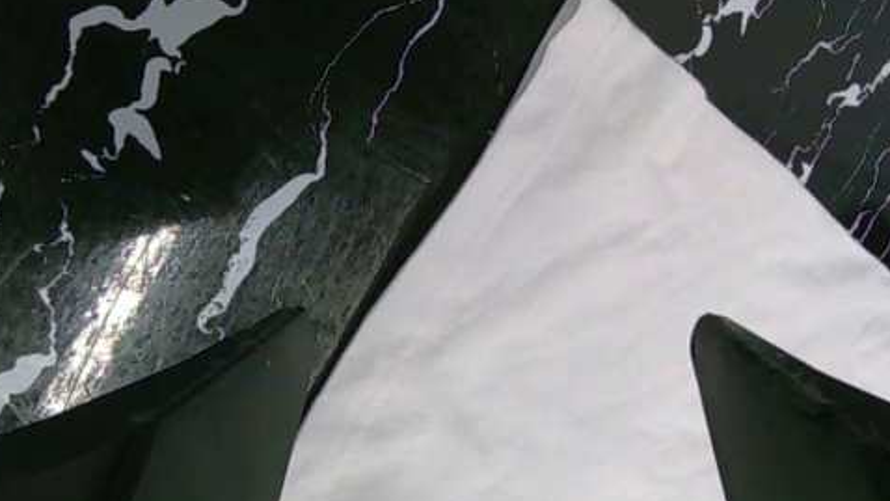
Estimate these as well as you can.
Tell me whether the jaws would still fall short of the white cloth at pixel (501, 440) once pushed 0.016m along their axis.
Yep

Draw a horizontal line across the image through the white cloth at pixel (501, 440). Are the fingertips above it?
Yep

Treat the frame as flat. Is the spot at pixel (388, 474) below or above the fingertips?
Below

